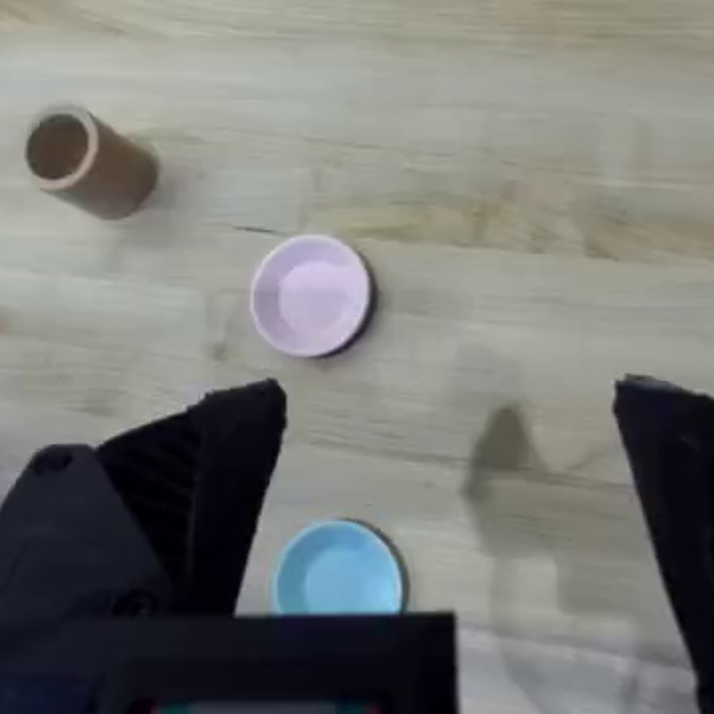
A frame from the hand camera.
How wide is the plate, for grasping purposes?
83 mm

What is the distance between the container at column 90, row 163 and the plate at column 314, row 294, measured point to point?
159 mm

